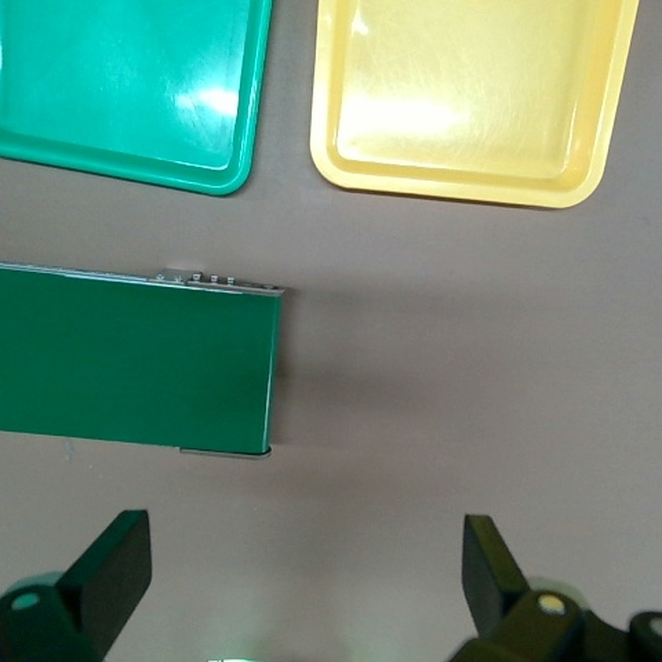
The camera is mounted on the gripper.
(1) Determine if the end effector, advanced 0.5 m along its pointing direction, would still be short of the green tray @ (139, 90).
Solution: No.
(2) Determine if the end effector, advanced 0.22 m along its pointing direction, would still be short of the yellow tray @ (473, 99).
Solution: Yes.
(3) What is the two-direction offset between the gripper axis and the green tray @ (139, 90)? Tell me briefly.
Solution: It's 170 mm left and 239 mm up.
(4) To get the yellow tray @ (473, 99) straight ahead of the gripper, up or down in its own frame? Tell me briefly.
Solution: Move the gripper up.
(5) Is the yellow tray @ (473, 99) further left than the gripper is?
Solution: No.
